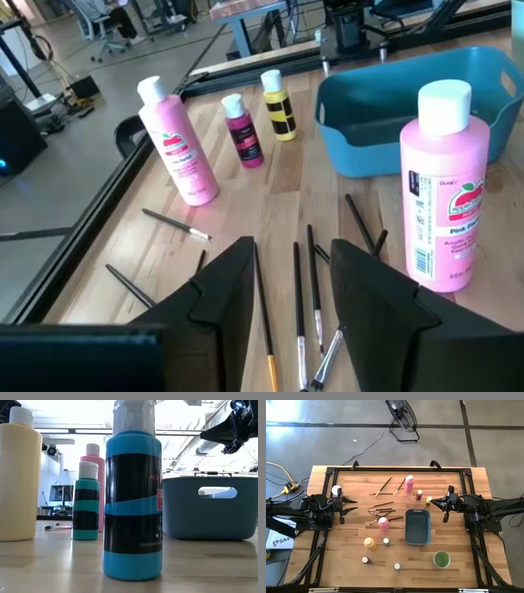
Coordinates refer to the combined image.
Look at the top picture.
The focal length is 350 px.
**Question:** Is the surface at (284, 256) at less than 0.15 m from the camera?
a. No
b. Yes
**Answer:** a

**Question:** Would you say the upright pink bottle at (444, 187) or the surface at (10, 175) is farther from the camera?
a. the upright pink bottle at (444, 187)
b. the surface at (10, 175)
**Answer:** b

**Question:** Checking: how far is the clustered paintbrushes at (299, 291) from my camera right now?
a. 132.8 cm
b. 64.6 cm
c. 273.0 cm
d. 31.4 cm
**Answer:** d

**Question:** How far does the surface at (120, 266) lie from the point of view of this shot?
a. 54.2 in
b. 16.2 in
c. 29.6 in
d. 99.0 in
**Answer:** b

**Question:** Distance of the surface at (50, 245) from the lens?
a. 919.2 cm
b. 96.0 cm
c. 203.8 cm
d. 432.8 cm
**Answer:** c

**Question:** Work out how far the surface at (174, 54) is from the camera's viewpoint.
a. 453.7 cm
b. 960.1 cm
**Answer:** a

